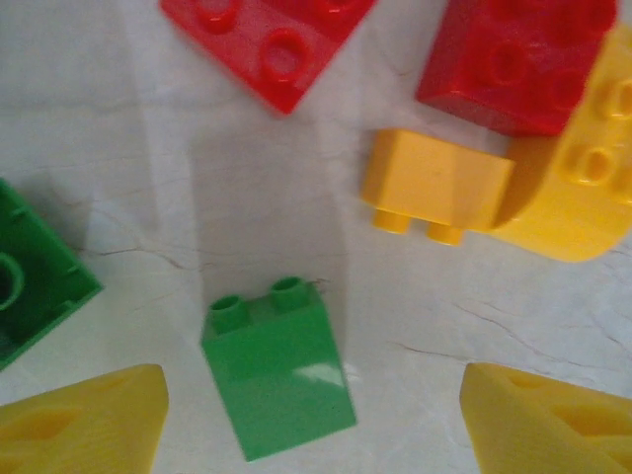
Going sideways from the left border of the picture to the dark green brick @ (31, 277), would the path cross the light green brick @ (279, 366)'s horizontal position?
no
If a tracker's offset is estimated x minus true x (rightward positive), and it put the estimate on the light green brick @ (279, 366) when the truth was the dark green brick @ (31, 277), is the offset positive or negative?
positive
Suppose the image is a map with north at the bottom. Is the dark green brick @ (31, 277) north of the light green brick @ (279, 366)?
no
